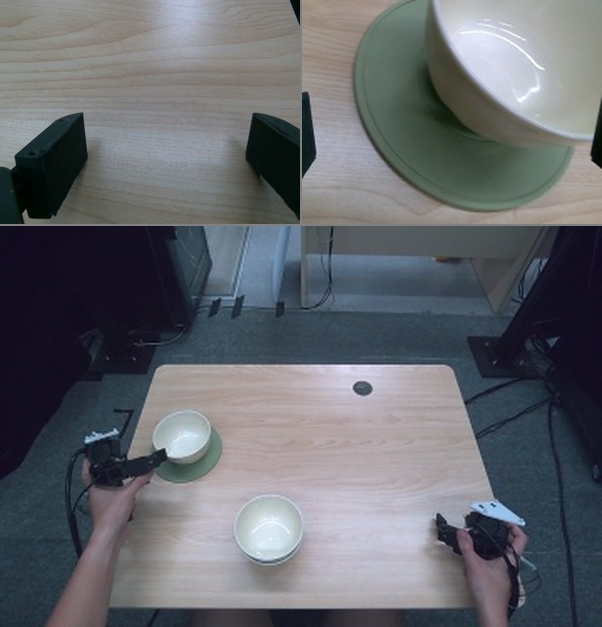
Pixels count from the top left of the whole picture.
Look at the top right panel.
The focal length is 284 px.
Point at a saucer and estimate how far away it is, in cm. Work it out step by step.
Pixel: (412, 118)
Opposite edges: (365, 35), (524, 203)
Size in pixels = √((524 - 365)² + (203 - 35)²) = 231 px
Real size ≈ 14.0 cm
Depth = focal length · real size / size in pixels = 284 · 14.0 / 231 = 17.2 cm
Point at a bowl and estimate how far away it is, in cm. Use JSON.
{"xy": [534, 39], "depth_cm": 19.1}
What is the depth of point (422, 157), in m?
0.16
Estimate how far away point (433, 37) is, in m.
0.13
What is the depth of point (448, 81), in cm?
13.3
